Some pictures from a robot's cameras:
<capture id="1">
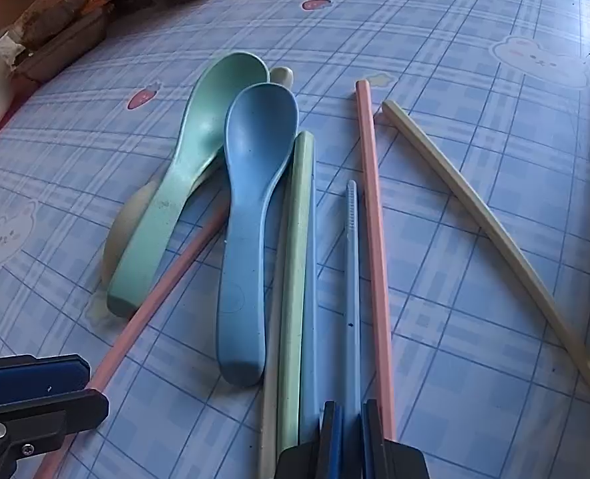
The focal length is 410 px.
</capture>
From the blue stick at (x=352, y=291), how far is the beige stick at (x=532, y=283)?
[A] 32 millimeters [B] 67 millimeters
B
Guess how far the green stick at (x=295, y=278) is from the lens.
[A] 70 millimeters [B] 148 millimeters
B
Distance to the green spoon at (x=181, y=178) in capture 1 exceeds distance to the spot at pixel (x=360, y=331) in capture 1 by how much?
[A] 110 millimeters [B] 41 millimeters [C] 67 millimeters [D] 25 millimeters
B
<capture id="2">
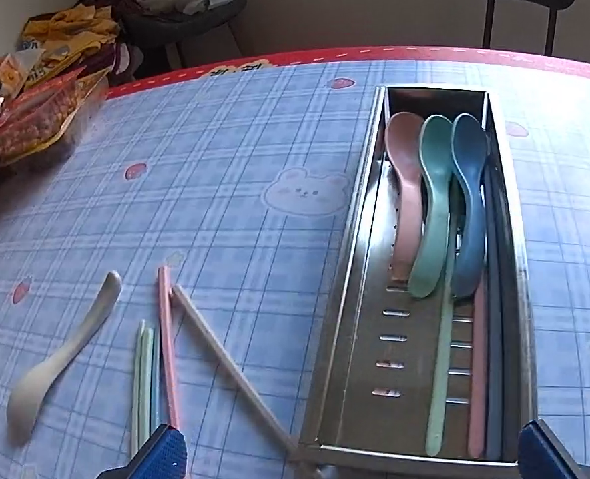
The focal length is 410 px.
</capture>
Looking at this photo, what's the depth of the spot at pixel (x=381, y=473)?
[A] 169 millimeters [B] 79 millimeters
A
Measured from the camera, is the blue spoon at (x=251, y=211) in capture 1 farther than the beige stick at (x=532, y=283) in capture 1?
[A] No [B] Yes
B
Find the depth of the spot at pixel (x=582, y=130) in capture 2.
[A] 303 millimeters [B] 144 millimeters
A
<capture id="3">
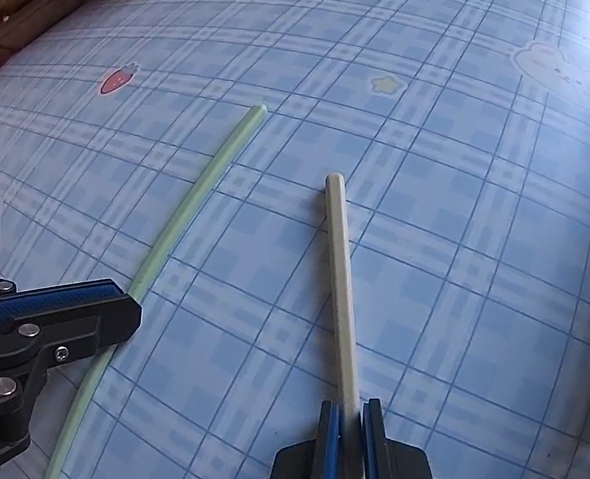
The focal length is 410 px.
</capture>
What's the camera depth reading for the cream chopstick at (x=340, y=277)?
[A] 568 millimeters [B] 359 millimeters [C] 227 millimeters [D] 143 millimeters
D
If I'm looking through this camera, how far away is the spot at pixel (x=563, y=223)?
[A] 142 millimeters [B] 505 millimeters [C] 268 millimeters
A
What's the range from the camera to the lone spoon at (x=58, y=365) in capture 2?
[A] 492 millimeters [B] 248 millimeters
B
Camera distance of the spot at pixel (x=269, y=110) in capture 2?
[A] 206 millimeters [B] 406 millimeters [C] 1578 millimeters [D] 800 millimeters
B
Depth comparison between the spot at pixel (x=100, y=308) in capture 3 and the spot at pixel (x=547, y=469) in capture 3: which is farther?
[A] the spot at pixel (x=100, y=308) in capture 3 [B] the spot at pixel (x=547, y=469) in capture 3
A
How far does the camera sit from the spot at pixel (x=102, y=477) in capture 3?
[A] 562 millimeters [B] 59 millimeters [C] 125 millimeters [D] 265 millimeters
C
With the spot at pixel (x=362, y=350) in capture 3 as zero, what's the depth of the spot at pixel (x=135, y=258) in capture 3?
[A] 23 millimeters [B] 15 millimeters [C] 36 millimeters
C
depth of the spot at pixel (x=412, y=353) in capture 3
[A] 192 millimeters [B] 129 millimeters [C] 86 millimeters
B
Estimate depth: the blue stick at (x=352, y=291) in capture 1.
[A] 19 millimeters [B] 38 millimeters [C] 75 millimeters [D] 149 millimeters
D
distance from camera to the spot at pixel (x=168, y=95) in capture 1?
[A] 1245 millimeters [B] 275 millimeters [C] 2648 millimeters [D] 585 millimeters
B
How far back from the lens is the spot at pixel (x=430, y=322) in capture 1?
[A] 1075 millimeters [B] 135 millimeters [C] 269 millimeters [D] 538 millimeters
B
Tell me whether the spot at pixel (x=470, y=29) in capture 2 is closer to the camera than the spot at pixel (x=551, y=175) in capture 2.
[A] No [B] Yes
A
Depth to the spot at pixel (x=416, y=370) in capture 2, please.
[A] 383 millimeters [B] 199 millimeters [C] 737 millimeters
B
